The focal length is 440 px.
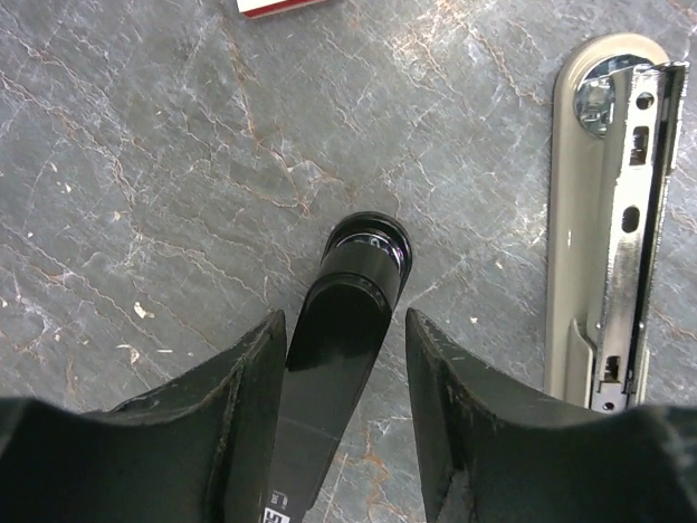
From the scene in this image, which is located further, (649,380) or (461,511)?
(649,380)

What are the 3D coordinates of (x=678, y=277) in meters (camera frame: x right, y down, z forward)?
(0.131, 0.006, 0.171)

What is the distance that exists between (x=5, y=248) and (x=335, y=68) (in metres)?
0.182

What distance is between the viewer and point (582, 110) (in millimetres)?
153

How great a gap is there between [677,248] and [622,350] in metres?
0.049

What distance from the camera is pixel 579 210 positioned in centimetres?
16.2

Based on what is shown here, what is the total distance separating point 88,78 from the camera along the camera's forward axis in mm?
185

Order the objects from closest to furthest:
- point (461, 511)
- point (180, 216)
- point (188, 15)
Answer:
point (461, 511) → point (188, 15) → point (180, 216)

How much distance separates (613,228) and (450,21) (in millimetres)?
93

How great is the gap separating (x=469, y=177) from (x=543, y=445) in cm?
13.9

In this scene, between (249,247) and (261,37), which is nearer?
(261,37)

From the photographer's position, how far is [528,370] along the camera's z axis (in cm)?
19.0

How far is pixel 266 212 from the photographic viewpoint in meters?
0.189

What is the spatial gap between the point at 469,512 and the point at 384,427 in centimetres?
13.9

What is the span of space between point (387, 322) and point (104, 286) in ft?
0.495

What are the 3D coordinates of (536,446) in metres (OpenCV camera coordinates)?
(0.021, 0.020, 0.048)

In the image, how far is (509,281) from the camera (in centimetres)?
18.1

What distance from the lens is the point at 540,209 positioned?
6.77 inches

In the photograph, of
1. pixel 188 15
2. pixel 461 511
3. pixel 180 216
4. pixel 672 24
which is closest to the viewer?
pixel 461 511

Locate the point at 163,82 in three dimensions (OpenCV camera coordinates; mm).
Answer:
(-76, -74, 181)

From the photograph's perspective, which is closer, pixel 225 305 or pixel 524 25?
pixel 524 25

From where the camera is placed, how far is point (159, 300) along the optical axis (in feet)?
0.681

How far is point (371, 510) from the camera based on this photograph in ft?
0.728
